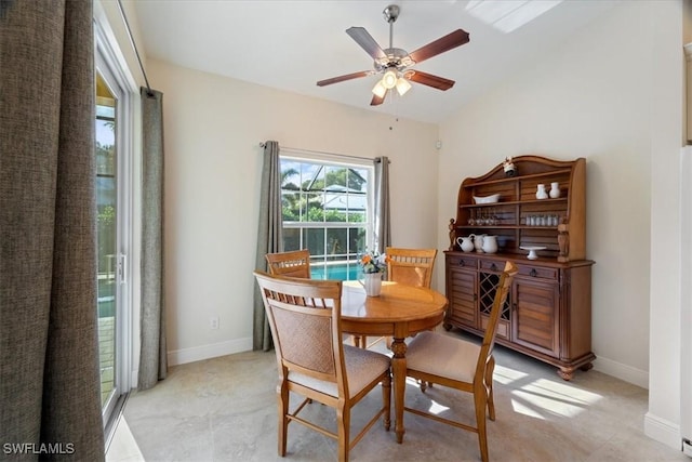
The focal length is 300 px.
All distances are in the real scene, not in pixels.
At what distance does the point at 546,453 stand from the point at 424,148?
3.48m

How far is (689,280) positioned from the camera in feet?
5.63

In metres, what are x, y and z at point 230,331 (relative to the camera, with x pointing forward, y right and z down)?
(3.05, -1.16, 1.01)

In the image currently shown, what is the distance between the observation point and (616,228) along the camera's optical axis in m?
2.64

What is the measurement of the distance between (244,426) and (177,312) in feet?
4.43

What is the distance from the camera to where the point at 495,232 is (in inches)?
142

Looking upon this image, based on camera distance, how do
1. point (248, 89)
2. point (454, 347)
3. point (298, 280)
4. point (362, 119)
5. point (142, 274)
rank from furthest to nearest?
point (362, 119)
point (248, 89)
point (142, 274)
point (454, 347)
point (298, 280)

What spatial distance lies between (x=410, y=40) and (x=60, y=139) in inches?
111

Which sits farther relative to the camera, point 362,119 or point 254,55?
point 362,119

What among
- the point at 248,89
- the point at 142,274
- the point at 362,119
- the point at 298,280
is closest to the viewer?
the point at 298,280

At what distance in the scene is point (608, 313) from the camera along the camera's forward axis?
2697 mm

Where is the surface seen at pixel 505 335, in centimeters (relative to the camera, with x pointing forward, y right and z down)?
(297, 156, 103)

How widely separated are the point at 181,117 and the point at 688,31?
12.1 ft

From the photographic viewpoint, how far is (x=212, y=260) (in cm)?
296

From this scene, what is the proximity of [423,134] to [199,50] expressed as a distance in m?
2.85

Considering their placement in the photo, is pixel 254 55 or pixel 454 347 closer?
pixel 454 347

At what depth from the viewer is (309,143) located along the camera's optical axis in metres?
3.40

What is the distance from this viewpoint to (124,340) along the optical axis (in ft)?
7.75

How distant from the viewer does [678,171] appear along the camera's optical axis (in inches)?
70.4

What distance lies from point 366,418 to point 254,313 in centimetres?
150

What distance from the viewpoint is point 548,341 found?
8.67 feet

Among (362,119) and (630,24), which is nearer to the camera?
(630,24)

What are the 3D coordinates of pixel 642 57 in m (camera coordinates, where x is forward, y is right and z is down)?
(2.48, 2.42, -1.41)
